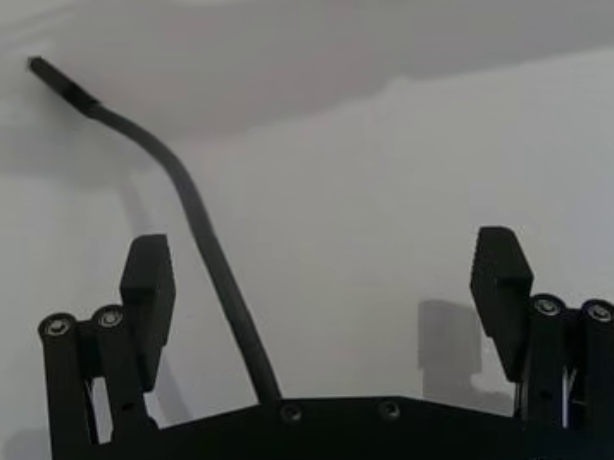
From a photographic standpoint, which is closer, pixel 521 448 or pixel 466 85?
pixel 521 448

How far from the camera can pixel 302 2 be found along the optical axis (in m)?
0.296

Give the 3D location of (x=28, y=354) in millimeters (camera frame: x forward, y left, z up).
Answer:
(232, 95, -43)

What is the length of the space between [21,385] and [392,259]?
0.432 feet

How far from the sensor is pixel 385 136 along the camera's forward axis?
10.18 inches

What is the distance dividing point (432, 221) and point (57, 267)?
0.136 metres

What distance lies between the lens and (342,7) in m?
0.293

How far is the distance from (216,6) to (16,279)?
146 mm

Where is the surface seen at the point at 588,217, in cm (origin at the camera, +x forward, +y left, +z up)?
(23.2, -9.6, 0.4)

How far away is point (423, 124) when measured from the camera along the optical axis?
0.851 feet

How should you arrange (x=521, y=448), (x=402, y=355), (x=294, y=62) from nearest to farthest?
1. (x=521, y=448)
2. (x=402, y=355)
3. (x=294, y=62)

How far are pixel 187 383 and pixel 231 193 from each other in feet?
0.236

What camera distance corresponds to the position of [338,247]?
23.7cm

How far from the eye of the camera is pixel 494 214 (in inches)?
9.28

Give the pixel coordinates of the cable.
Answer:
(192, 193)

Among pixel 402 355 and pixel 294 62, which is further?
pixel 294 62

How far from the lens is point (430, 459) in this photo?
0.373 ft

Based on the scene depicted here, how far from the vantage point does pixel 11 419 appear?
221 mm
